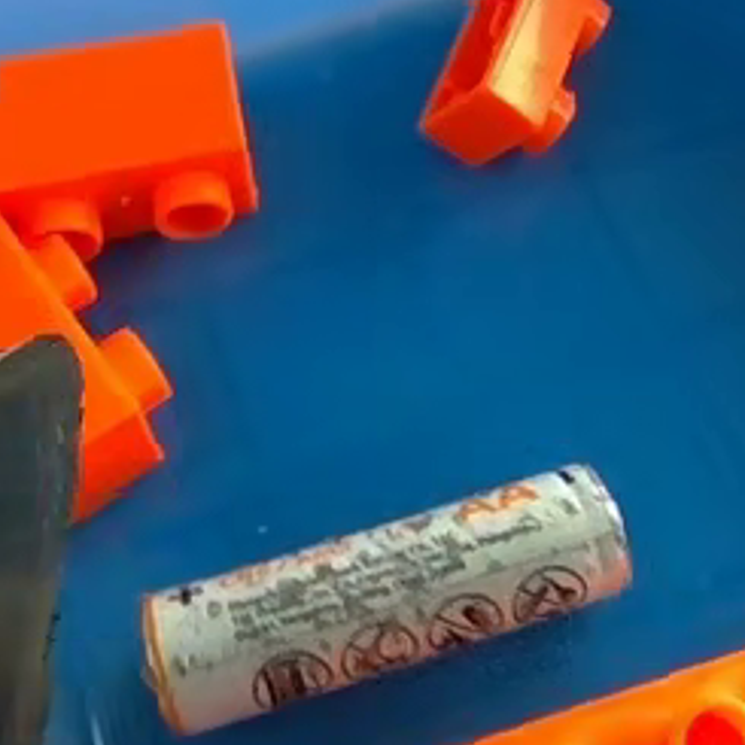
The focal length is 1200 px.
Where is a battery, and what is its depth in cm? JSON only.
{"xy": [266, 637], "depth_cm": 11.6}
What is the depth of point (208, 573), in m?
0.129
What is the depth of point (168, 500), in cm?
13.3
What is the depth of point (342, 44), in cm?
15.6
